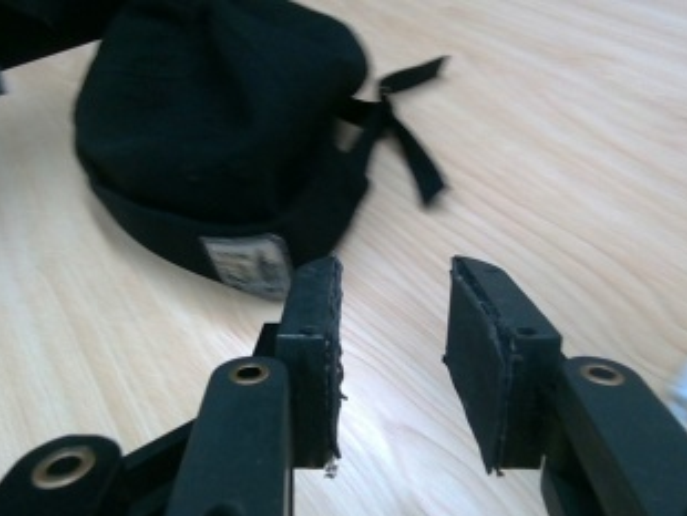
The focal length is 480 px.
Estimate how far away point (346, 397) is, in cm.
18.1
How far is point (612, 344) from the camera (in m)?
0.189
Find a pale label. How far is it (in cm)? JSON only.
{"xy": [247, 264], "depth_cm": 20.1}
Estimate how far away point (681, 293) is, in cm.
20.4
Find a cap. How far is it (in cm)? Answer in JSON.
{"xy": [218, 109], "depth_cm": 20.0}
